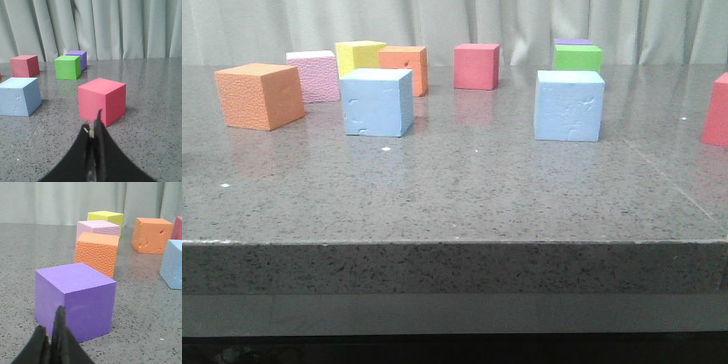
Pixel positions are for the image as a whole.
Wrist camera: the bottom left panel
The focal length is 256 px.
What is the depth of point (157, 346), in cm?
25.3
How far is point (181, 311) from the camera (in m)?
0.318
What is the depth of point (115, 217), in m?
0.582
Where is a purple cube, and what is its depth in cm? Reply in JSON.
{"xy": [75, 300], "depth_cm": 22.8}
